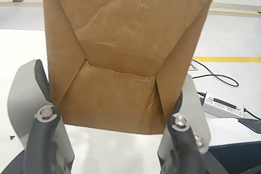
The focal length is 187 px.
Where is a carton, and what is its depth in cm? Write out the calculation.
Location: (124, 22)
Edge pixels: (45, 37), (193, 54)
Size in the image = sqrt((193 - 45)^2 + (54 - 37)^2) = 149 px
Physical size: about 7.4 cm
Depth = focal length * physical size / size in the image = 187 * 7.4 / 149 = 9.3 cm
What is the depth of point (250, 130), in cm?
66.9
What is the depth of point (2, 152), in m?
0.27
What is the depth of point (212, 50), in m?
1.98
